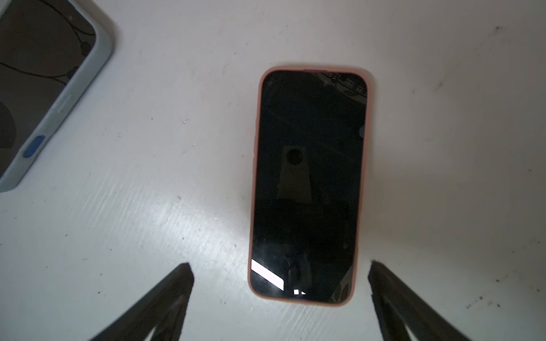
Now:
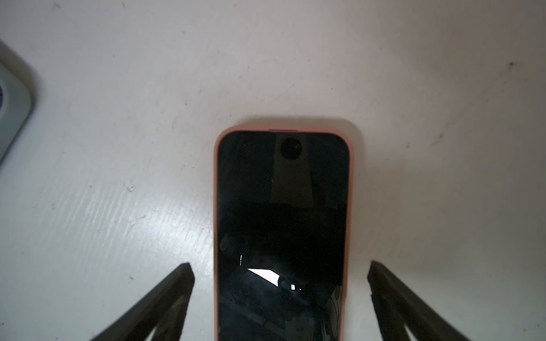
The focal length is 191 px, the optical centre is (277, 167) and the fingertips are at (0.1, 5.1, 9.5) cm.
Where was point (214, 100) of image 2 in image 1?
[258, 50]
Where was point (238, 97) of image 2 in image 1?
[278, 48]
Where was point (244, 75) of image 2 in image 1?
[283, 32]
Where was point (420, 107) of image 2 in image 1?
[422, 60]
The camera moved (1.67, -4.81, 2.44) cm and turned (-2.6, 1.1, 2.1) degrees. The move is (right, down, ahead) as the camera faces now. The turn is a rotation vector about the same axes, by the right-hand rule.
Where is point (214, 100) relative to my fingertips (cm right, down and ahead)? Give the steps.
Same point in image 1: (258, 50)
Lens distortion: small, but non-square pixels can throw off triangulation
Depth by eye ≈ 10.9 cm
Right of the camera ≈ -3.6 cm
Down from the camera ≈ -3.6 cm
From the fingertips = (right, down, depth) - fingertips = (-3.6, -3.6, 10.9) - (0.1, 5.1, 9.5) = (-3.7, -8.7, 1.4) cm
Between the fingers? no
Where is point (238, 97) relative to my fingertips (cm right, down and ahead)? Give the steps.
Same point in image 1: (278, 48)
Lens distortion: small, but non-square pixels can throw off triangulation
Depth by eye ≈ 10.9 cm
Right of the camera ≈ -2.2 cm
Down from the camera ≈ -3.7 cm
From the fingertips = (right, down, depth) - fingertips = (-2.2, -3.7, 10.9) - (0.1, 5.1, 9.5) = (-2.3, -8.8, 1.4) cm
Between the fingers? no
